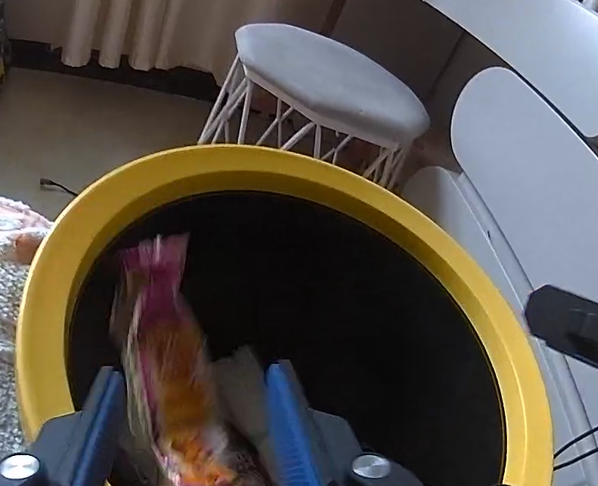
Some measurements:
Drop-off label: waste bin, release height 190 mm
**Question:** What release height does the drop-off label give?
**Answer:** 190 mm

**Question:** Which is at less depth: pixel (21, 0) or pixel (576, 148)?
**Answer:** pixel (576, 148)

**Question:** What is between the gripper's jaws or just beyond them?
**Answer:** a crinkly, colourful snack-style wrapper

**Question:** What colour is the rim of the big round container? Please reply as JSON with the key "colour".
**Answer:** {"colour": "yellow"}

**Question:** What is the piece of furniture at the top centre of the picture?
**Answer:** a stool

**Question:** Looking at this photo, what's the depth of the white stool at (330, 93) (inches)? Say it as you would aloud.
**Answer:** twenty-five inches

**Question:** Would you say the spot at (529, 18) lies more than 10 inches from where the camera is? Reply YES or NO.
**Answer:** YES

